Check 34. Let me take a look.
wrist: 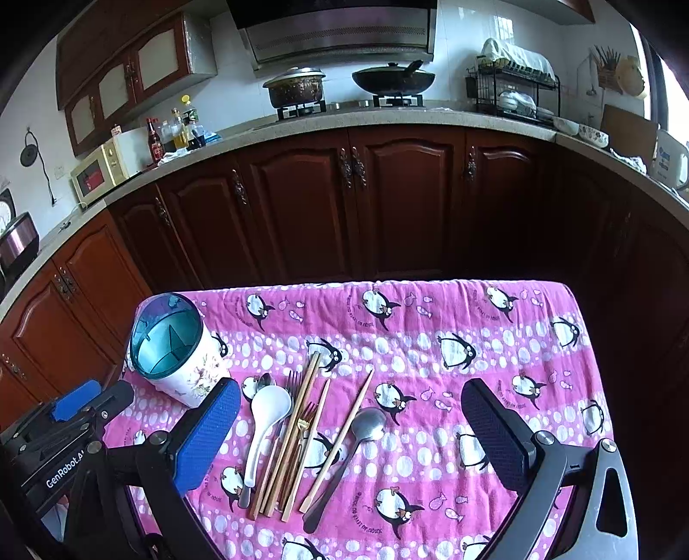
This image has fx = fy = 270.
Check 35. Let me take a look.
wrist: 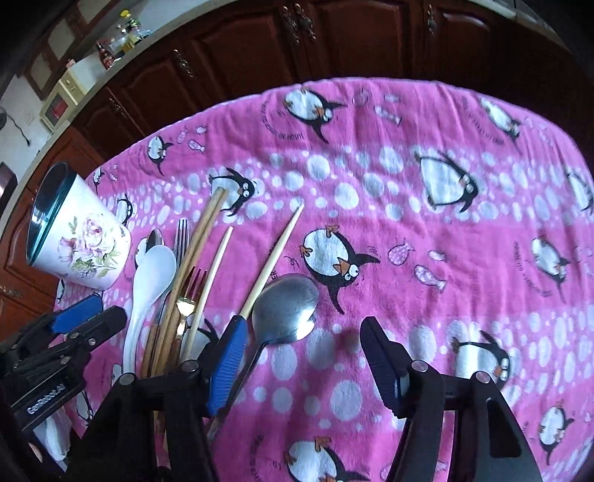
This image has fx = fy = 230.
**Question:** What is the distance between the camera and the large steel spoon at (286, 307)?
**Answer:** 14.4 cm.

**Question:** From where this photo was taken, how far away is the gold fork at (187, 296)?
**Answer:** 16.6 cm.

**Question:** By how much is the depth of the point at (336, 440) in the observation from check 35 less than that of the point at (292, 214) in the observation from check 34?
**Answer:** 85.0 cm.

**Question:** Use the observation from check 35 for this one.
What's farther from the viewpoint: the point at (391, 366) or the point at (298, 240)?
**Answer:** The point at (298, 240).

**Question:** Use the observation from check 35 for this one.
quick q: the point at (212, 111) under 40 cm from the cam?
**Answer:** Yes.

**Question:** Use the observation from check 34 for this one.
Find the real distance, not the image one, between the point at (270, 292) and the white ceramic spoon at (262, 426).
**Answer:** 21.3 cm.

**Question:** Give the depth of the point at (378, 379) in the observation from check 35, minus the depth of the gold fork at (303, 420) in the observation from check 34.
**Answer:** -22.9 cm.

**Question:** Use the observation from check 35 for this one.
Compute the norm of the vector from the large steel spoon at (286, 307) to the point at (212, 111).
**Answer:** 21.8 cm.

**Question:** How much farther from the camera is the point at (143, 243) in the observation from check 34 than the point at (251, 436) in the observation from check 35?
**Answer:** 89.3 cm.

